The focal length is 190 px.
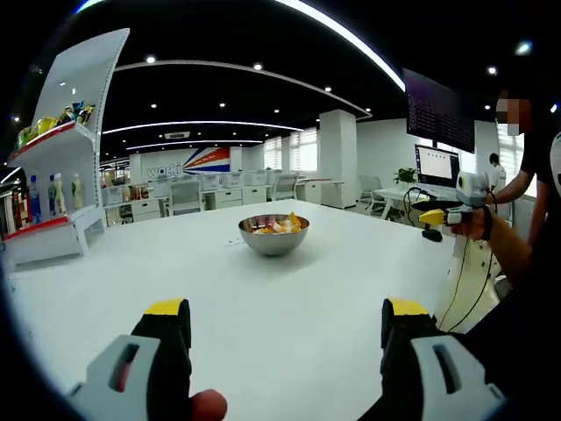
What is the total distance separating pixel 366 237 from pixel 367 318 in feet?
1.38

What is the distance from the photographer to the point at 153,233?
0.67 meters

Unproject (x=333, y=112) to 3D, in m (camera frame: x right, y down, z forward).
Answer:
(1.191, -2.554, 4.066)

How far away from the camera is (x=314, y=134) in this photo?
548.2 cm

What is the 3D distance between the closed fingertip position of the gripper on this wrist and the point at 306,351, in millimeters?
168

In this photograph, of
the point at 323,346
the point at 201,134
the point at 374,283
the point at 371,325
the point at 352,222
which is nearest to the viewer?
the point at 323,346

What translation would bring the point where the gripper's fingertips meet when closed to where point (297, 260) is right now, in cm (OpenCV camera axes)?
(3.3, 7.4, 36.7)

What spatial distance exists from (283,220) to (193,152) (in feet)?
24.09

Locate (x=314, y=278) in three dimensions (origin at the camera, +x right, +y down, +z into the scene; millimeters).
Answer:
(63, 146, 400)

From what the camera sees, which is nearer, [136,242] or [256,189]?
[136,242]

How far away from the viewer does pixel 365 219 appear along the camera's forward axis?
2.836 ft

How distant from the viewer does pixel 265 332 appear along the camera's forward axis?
24.4cm

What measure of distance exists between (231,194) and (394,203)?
2.41 meters

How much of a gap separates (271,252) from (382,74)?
3.62 meters

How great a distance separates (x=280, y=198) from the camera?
9.876ft

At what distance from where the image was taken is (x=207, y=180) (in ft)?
7.44

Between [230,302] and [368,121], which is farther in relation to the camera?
[368,121]

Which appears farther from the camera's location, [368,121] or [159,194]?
[368,121]

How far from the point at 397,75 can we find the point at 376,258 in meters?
3.00

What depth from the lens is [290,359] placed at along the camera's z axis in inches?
7.65

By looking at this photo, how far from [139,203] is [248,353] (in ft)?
7.81

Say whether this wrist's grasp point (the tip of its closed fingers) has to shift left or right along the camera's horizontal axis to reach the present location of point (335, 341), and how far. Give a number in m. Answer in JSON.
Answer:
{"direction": "right", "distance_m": 0.075}

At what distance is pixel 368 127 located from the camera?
4617 millimetres

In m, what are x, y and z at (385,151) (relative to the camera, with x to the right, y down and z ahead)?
(2.706, -1.715, 4.341)

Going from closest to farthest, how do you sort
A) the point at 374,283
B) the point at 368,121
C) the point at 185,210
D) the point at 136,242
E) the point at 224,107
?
the point at 374,283, the point at 136,242, the point at 185,210, the point at 224,107, the point at 368,121

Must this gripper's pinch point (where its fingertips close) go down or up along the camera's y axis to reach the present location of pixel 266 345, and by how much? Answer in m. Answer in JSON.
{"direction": "down", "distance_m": 0.140}

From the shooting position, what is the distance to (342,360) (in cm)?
18.4
